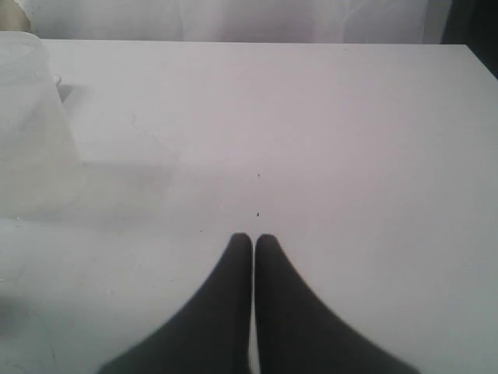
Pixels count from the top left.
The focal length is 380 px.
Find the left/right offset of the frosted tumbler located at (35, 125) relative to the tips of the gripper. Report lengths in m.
Approximately 0.166 m to the left.
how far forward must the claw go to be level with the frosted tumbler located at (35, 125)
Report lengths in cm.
Roughly 19.8 cm ahead of the tips.
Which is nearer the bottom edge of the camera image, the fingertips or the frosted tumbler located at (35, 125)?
The fingertips are nearer the bottom of the camera image than the frosted tumbler located at (35, 125).
